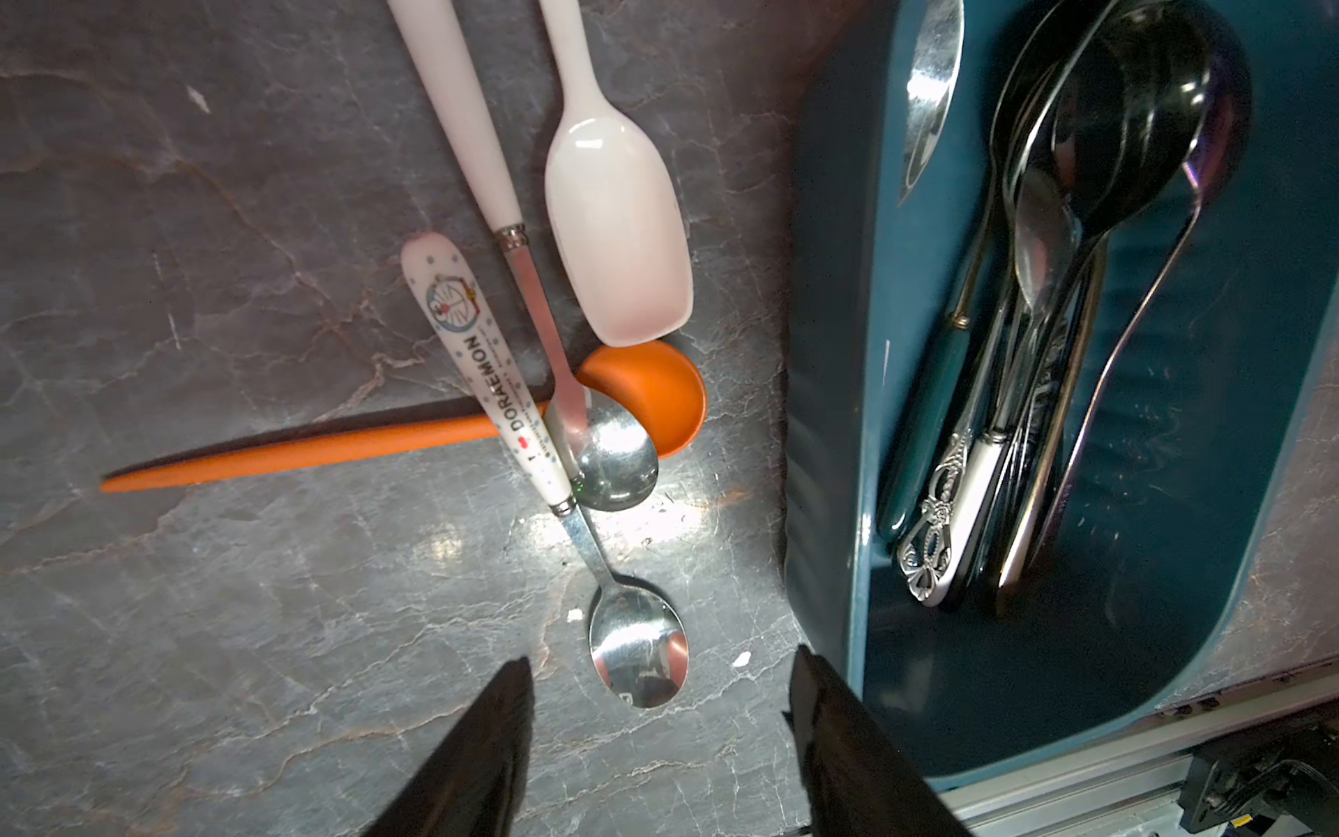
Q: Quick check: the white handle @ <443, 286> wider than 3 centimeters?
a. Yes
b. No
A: b
